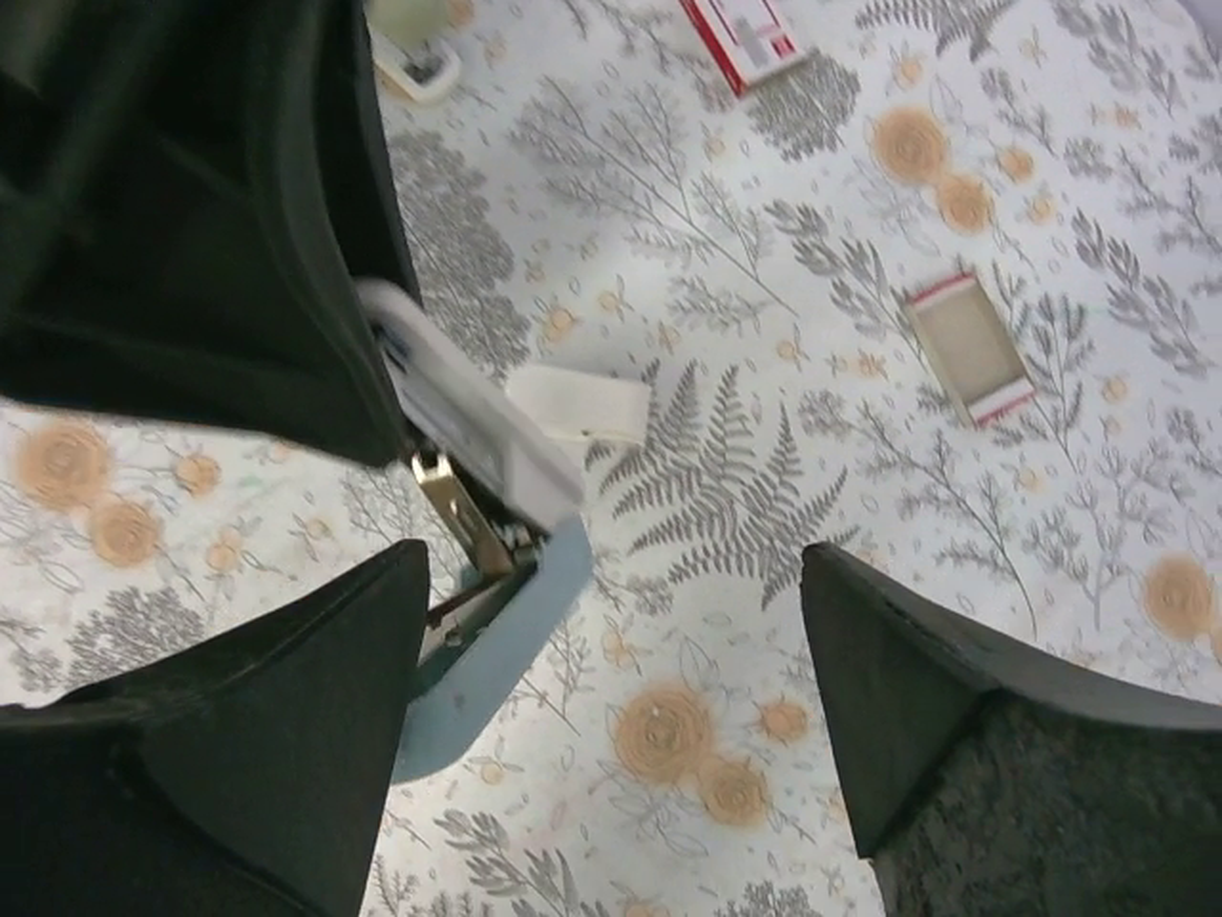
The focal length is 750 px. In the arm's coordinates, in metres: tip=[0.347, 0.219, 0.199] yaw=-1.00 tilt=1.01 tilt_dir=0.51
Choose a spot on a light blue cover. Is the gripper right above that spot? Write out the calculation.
Light blue cover: pixel (451, 715)
Where the gripper would land: (594, 562)
Error right in the picture ≈ -0.033 m
Error up in the picture ≈ -0.031 m
Picture right, in the arm's axes = (cos(yaw), sin(yaw)) = (cos(-1.00), sin(-1.00)) = (0.540, -0.841)
Picture up, in the arm's axes = (-sin(yaw), cos(yaw)) = (0.841, 0.540)
Move = error right · picture right + error up · picture up = -0.033 · (0.540, -0.841) + (-0.031) · (0.841, 0.540) = (-0.044, 0.011) m
New position = tip + move = (0.347, 0.219) + (-0.044, 0.011) = (0.303, 0.230) m
Length of the move = √((-0.044)² + 0.011²) = 0.045 m
Lined up (within 0.02 m)? 0.045 ≥ 0.02, so no
